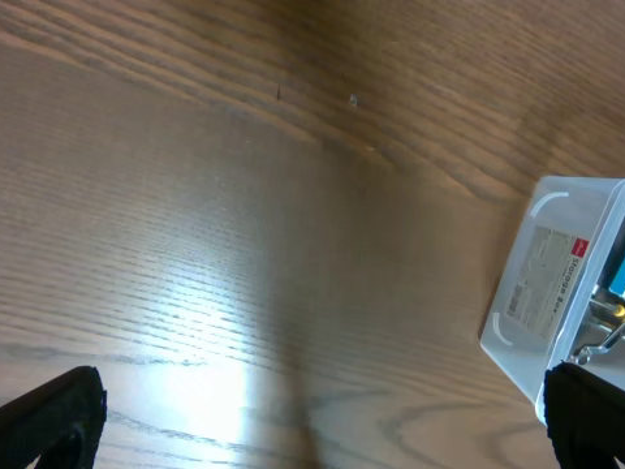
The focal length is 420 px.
The surface at (418, 227) has a depth from the camera of 338 mm.
The estimated depth of the surface at (63, 192) from the camera is 288 mm.
The vector from the surface at (158, 44) to the surface at (37, 85) has a length of 77 mm.
Measured point to point, the surface at (33, 164) and the surface at (418, 227) are 273 mm apart.
The camera sees the surface at (37, 85) at a depth of 271 mm.
The camera is separated from the surface at (33, 164) by 281 mm.
Taking depth into account, the surface at (462, 43) and the surface at (11, 297) are 367 mm apart.
